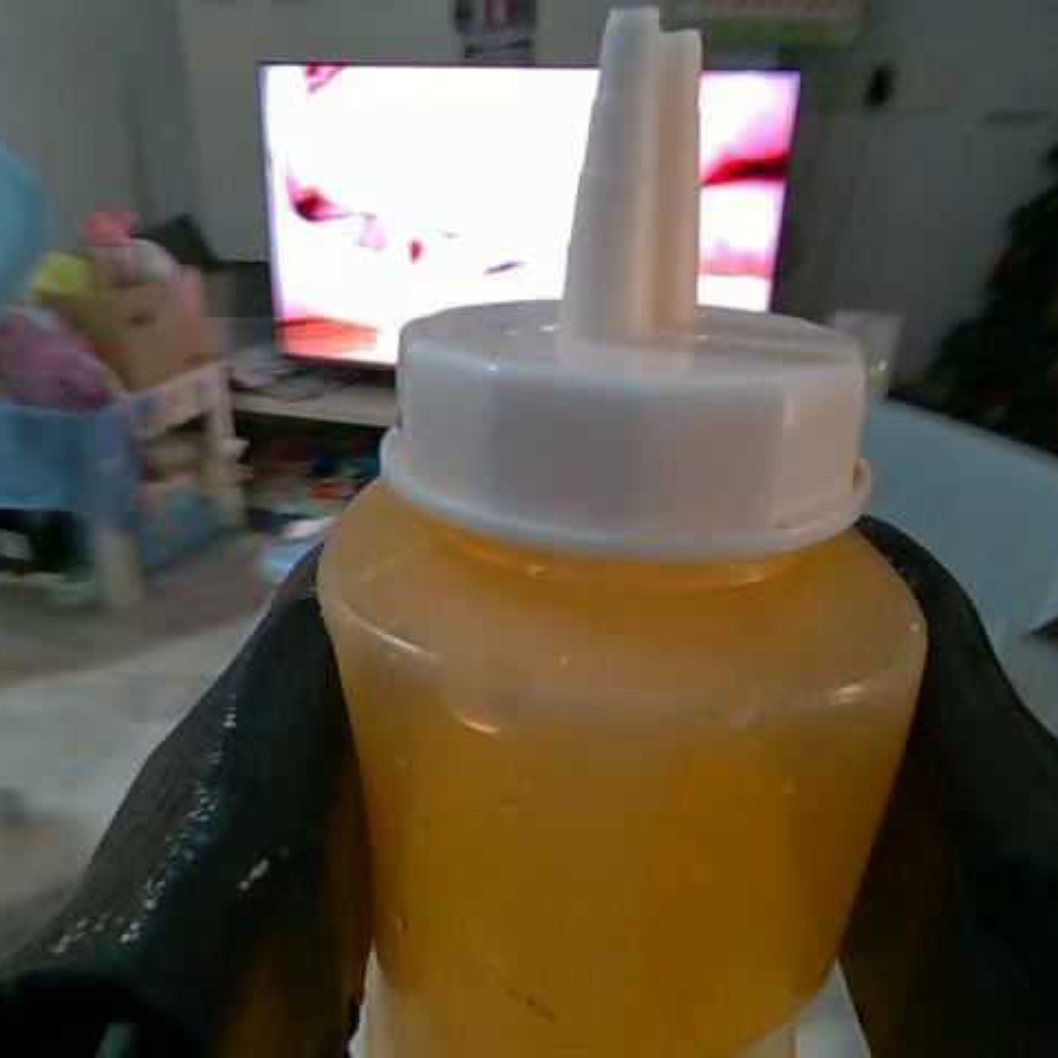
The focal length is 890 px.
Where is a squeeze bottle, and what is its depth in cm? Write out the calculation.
Pixel: (613, 871)
Edges: (322, 567), (856, 516)
Size in the image = √((856 − 322)² + (567 − 516)²) = 536 px
Actual size ≈ 4.0 cm
Distance from the camera = focal length × actual size / size in the image = 890 × 4.0 / 536 = 6.6 cm
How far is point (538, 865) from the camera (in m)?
0.061
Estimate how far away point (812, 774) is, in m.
0.060
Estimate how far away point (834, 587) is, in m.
0.066
